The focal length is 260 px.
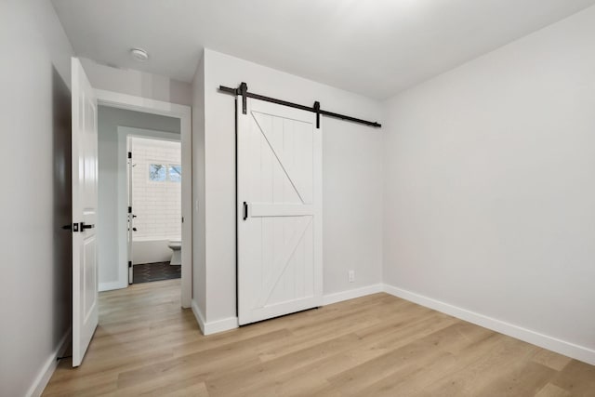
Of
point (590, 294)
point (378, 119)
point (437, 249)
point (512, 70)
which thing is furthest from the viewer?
point (378, 119)

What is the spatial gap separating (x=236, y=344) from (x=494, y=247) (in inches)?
95.0

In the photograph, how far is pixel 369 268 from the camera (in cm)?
337

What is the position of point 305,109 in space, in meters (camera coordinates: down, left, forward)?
(-0.97, -0.09, 2.84)

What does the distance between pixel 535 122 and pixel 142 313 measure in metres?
4.05

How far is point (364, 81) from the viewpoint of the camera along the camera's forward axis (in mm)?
2990

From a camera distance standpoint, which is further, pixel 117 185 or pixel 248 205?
pixel 117 185

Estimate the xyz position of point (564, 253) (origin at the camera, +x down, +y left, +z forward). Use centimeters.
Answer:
(41, -202, 196)

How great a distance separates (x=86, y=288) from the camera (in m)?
2.05

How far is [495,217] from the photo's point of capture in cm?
236

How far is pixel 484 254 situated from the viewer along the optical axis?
7.97 ft

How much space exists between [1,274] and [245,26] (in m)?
2.16

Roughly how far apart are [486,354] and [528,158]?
160cm

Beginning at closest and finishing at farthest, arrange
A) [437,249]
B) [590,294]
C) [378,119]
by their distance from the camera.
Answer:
[590,294] → [437,249] → [378,119]

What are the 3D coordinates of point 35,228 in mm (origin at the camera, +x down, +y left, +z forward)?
(179, 1572, 1562)

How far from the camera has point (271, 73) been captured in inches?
106

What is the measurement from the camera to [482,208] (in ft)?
8.03

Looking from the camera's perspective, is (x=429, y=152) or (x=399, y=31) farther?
(x=429, y=152)

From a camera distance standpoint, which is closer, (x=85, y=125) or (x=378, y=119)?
(x=85, y=125)

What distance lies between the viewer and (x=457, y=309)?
2.62 meters

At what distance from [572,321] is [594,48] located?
6.47 feet

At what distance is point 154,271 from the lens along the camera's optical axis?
464 centimetres

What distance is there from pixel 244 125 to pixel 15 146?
1.52 metres
